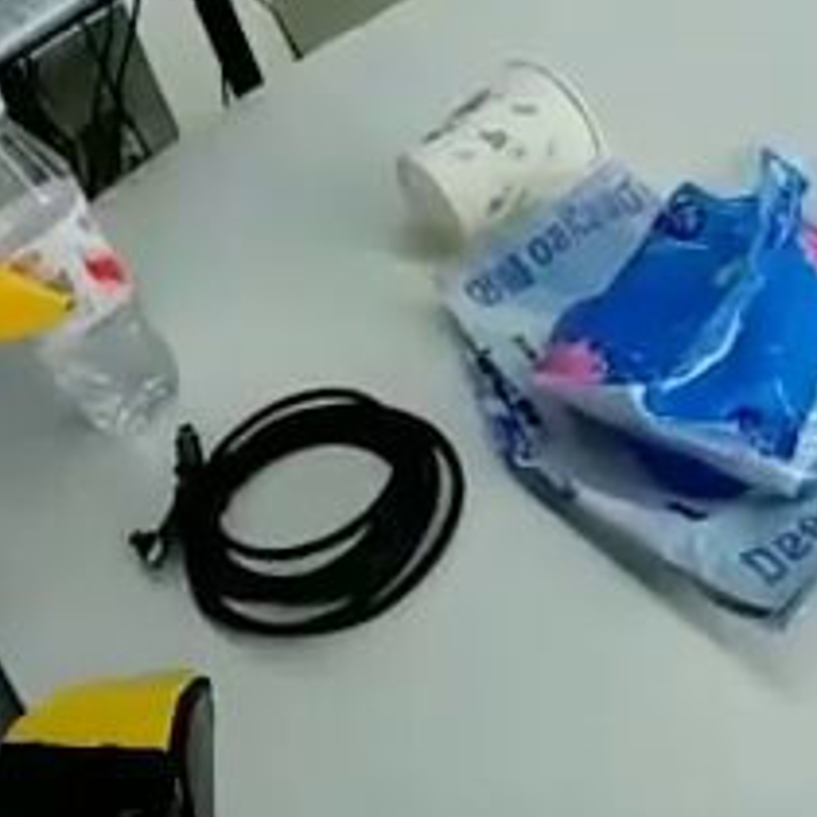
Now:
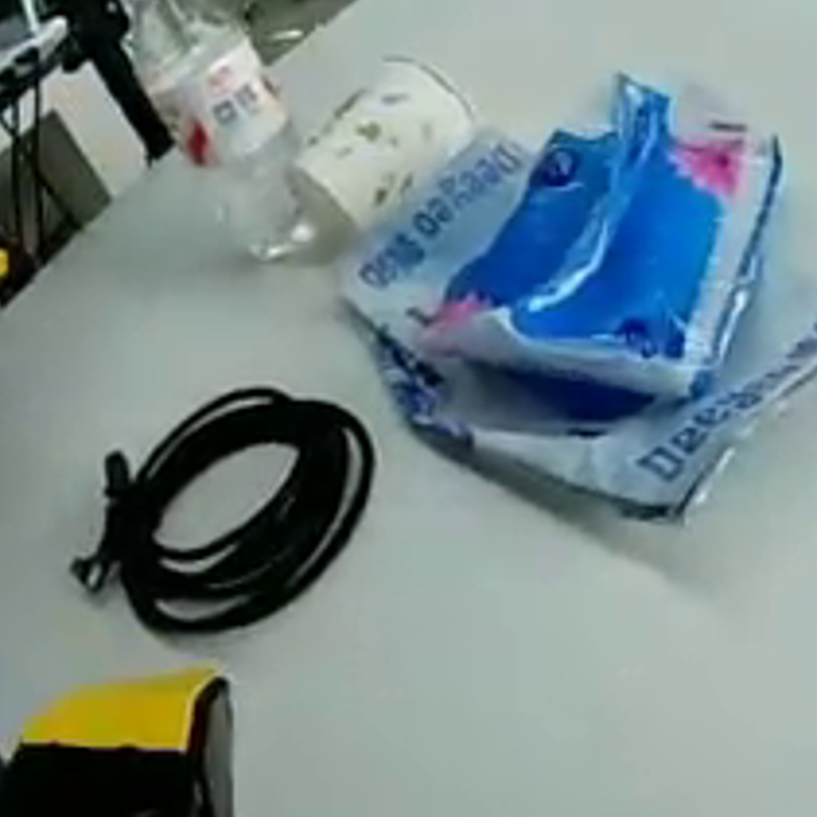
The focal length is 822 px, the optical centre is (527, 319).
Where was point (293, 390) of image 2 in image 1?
[382, 397]
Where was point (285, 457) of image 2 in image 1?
[373, 470]
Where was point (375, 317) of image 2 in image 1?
[477, 336]
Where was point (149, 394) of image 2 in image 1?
[224, 364]
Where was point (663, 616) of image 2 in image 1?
[737, 704]
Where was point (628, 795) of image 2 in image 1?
out of view
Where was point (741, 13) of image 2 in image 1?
out of view
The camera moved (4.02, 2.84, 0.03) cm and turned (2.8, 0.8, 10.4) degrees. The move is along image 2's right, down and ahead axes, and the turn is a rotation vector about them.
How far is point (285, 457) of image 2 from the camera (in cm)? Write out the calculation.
In image 1: (373, 470)
Lens distortion: too large to triangulate
Estimated depth ≈ 30.1 cm
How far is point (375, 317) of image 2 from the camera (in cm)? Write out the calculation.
In image 1: (477, 336)
Lens distortion: small
Without the rotation = (477, 336) rotated by (-2.8, -0.8, -10.4) degrees = (473, 386)
Disparity in x = 473 − 375 = 98 px
Pixels from centre = 473 − 527 = -54 px
Depth = (focal length × move right − pixels from centre × move ahead) ÷ disparity = (822 × 4.02 − (-54) × 0.03) ÷ 98 = (3304.44 − (-1.62)) ÷ 98 = 3306.06 ÷ 98 = 33.7 cm
